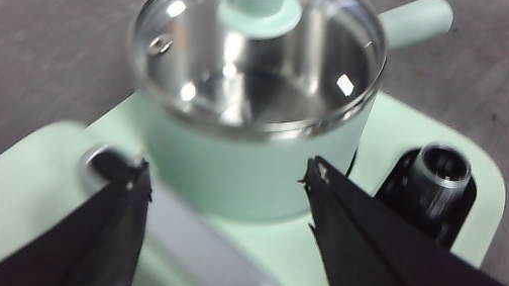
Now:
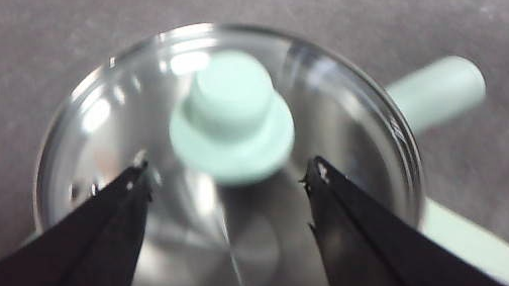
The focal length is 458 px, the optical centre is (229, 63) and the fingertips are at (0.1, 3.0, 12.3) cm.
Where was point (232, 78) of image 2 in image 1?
out of view
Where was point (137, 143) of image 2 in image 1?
[198, 39]
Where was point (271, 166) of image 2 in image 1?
[284, 32]
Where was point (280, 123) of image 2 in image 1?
[292, 9]
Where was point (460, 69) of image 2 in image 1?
[435, 3]
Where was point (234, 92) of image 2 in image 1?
out of view
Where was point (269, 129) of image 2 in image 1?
[283, 11]
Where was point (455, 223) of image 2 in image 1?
[425, 121]
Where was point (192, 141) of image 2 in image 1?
[233, 17]
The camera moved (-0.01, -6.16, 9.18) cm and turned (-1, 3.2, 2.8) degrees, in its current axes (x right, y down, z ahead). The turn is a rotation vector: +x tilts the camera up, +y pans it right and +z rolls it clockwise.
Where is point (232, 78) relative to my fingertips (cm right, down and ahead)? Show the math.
In image 1: out of view, so can't triangulate
Depth by eye ≈ 16.5 cm
Right of the camera = (x - centre x) × depth / focal length = (232 - 229) × 16.5 / 458 = 0.1 cm
Down from the camera = (y - centre y) × depth / focal length = (78 - 63) × 16.5 / 458 = 0.5 cm
Offset = (right, down, depth) - fingertips = (0.1, 0.5, 16.5) - (0.1, 3.0, 12.3) = (0.0, -2.5, 4.2) cm
Would the fingertips close on that exact spot? no
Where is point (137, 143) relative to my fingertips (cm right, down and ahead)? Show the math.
In image 1: (198, 39)
Lens distortion: small
With the camera's turn undone = (198, 39) rotated by (1, -3.2, -2.8) degrees = (171, 33)
Shift in y = 33 - 143 = -110 px
Pixels from centre = 33 - 63 = -30 px
Depth = (focal length × move down - pixels from centre × move ahead) / shift = (458 × (-6.16) - (-30) × 9.18) / (-110) = (-2821.28 - (-275.4)) / (-110) = -2545.88 / (-110) = 23.1 cm
Right of the camera = (x - centre x) × depth / focal length = (137 - 229) × 23.1 / 458 = -4.6 cm
Down from the camera = (y - centre y) × depth / focal length = (143 - 63) × 23.1 / 458 = 4.0 cm
Offset = (right, down, depth) - fingertips = (-4.6, 4.0, 23.1) - (0.1, 3.0, 12.3) = (-4.7, 1.0, 10.8) cm
Would the fingertips close on that exact spot? no
